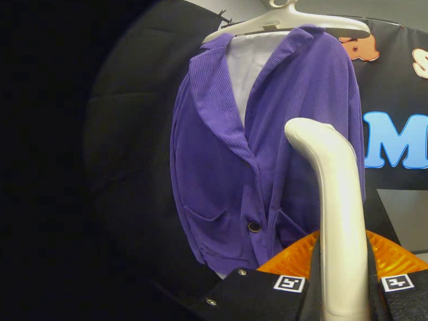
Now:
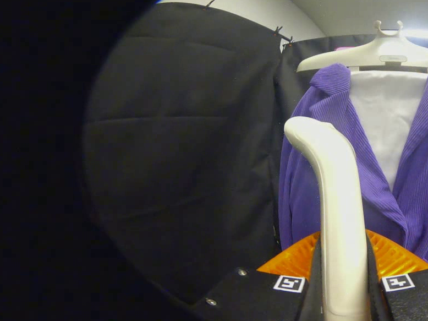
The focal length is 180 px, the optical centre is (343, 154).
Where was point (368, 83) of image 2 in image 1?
[241, 44]
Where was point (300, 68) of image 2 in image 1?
[206, 41]
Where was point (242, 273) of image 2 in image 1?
on the gripper
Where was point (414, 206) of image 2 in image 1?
[256, 142]
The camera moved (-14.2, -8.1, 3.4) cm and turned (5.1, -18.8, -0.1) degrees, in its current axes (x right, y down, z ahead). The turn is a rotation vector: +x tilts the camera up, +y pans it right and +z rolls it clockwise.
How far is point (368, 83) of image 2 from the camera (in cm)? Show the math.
In image 1: (241, 44)
Lens distortion: too large to triangulate
Depth ≈ 26.7 cm
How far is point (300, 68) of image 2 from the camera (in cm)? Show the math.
In image 1: (206, 41)
Lens distortion: too large to triangulate
Depth ≈ 34.0 cm
